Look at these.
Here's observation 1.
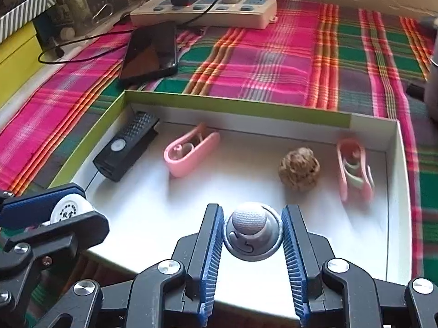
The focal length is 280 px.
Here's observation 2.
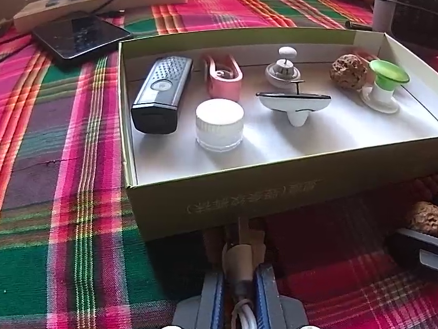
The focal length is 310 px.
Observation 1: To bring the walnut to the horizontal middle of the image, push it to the left.
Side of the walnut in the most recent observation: right.
